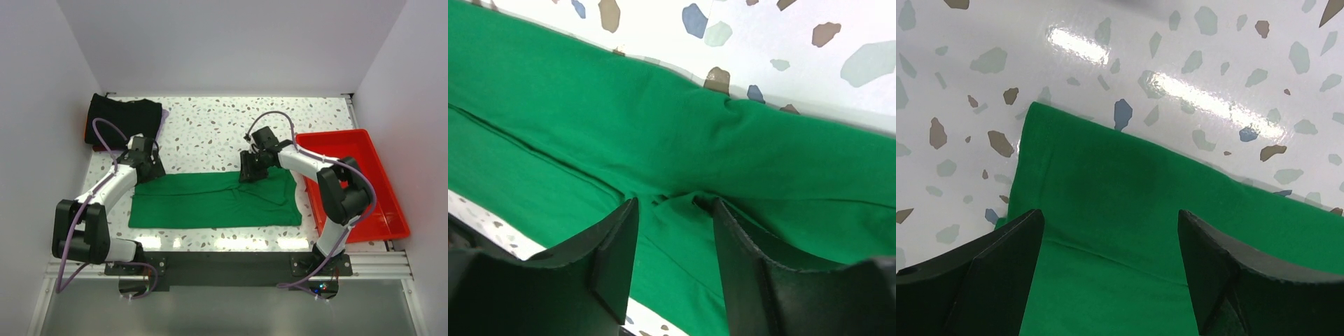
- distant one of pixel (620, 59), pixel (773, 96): pixel (620, 59)
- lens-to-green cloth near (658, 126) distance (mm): 164
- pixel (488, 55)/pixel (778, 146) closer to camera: pixel (778, 146)
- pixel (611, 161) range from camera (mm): 196
